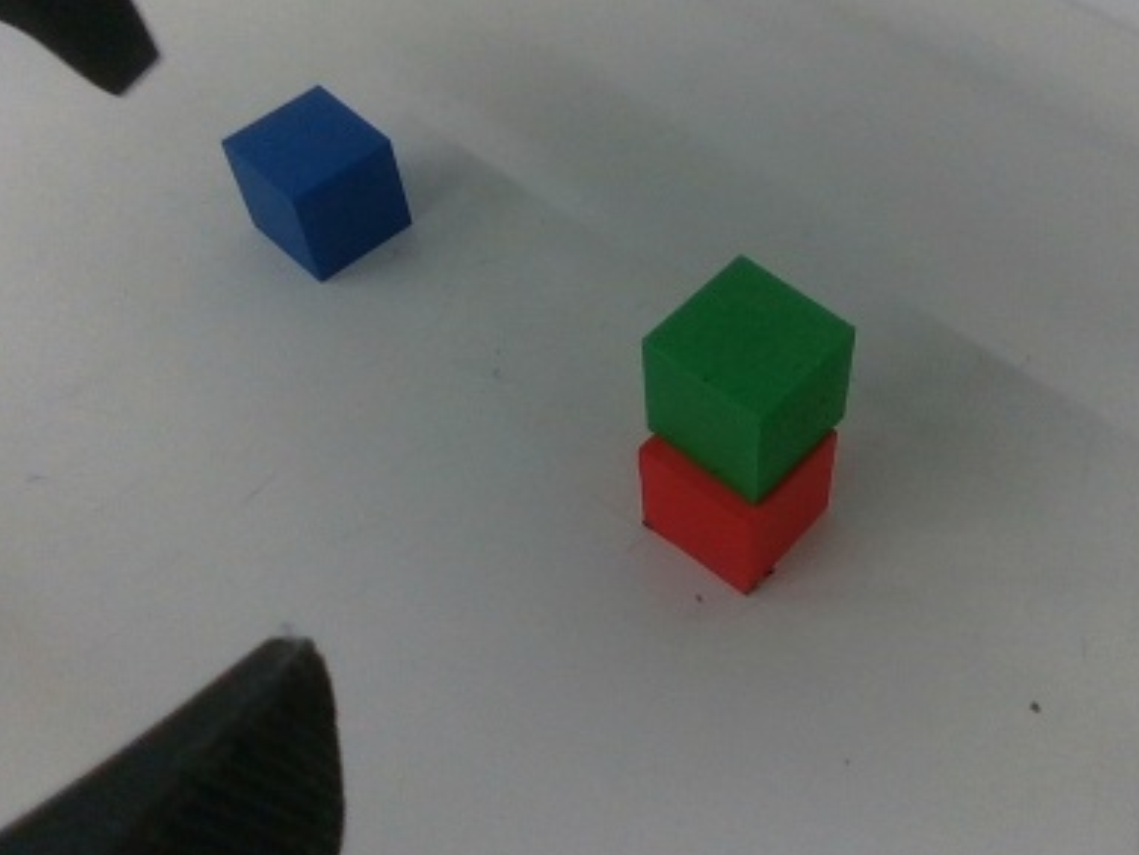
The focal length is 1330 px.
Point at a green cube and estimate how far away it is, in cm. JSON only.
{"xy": [749, 371], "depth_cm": 40.5}
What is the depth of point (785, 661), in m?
0.461
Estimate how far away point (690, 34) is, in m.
0.670
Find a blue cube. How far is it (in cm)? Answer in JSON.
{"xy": [318, 178], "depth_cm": 53.8}
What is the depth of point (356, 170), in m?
0.547
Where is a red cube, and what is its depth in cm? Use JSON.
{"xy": [735, 513], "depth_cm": 44.1}
